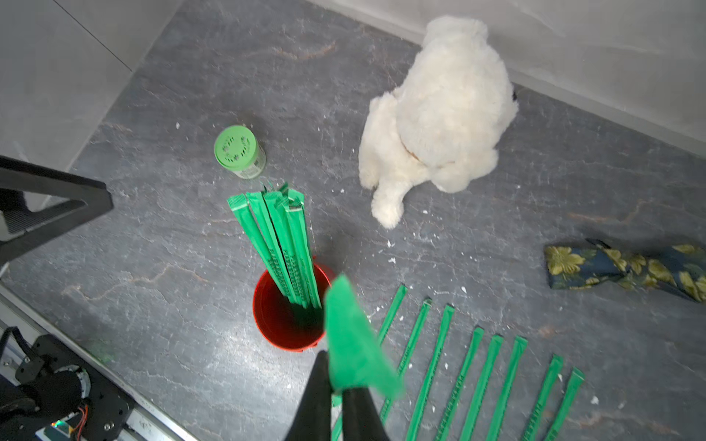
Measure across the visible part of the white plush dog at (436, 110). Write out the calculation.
Real span ~ 20.3 cm
Edges: (359, 153), (506, 72)
Span in pixels = sqrt((506 - 359)**2 + (153 - 72)**2) = 168 px
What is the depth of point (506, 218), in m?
0.383
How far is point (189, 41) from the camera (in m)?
0.490
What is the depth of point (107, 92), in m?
0.487
